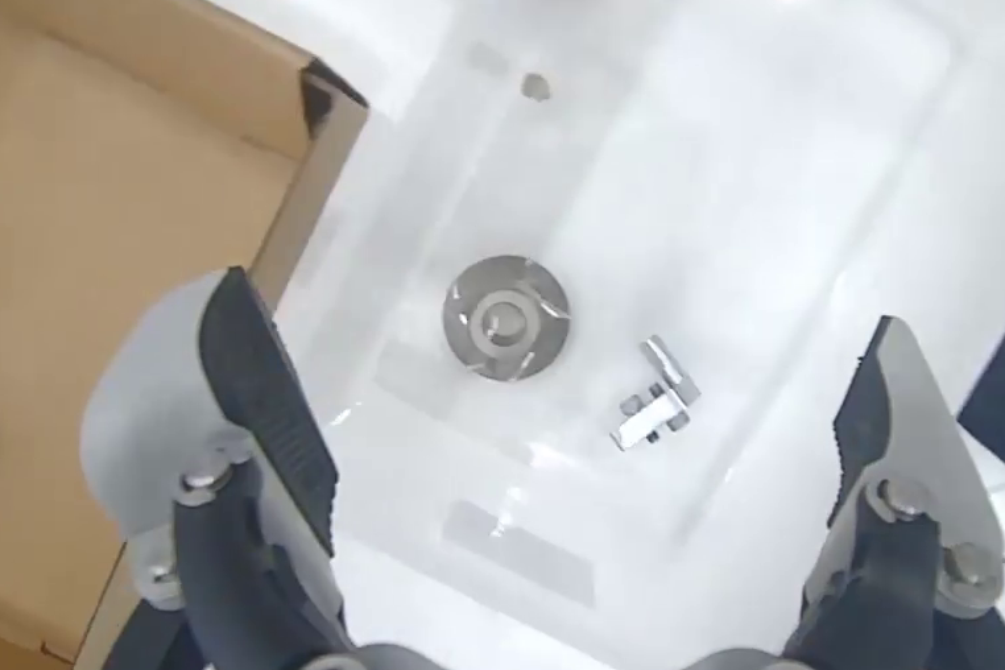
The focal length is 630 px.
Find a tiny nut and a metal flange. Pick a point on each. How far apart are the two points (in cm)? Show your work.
Tiny nut: pixel (532, 86), depth ≈ 27.8 cm
Metal flange: pixel (505, 319), depth ≈ 27.8 cm
Gap in the image plane ≈ 10.3 cm
Depth gap = 27.8 − 27.8 = 0.0 cm
Total distance = √(gap in the image plane² + depth gap²) = √(10.3² + 0.0²) = 10.3 cm
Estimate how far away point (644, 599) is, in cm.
30.4
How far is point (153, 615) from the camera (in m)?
0.083
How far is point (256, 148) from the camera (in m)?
0.279
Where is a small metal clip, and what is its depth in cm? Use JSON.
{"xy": [657, 412], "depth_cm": 27.7}
